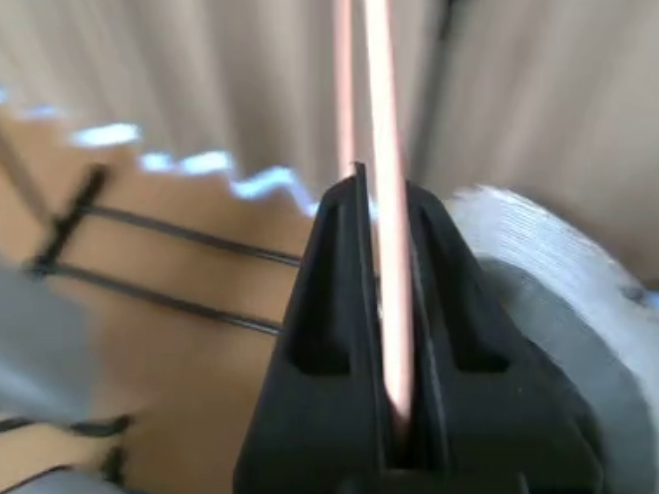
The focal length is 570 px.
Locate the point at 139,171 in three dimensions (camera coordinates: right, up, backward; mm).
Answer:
(-427, 172, -1271)

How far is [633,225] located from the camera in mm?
1047

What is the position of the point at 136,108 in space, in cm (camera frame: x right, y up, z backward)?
(-41.2, 29.7, -119.7)

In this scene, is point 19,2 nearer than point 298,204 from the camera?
Yes

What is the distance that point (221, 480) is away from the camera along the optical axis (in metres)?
0.98

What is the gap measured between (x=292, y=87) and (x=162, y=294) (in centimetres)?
48.3

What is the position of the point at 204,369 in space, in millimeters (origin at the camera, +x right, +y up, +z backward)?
(-232, -228, -1065)

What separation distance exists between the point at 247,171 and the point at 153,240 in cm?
24.6

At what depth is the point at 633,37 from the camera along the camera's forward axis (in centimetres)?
72.9

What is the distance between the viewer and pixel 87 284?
1.15 metres

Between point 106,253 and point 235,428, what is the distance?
1.503 feet

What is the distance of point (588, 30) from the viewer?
0.74 meters

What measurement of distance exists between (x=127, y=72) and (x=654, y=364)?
99.6cm

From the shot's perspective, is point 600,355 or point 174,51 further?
point 174,51

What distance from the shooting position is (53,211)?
4.020 feet

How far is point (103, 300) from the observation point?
113.4 centimetres

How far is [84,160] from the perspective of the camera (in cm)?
128.5

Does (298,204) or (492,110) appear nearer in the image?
(492,110)

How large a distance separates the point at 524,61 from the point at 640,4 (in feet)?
0.54

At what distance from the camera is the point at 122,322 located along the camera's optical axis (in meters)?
1.11

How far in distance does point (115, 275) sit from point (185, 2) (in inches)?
22.05
